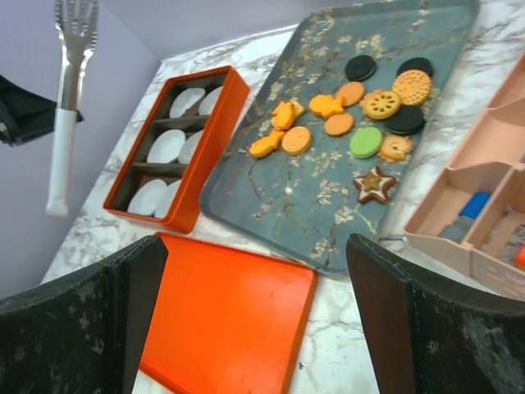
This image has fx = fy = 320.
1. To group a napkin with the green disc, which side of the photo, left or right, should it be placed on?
right
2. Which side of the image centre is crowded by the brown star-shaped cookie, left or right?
right
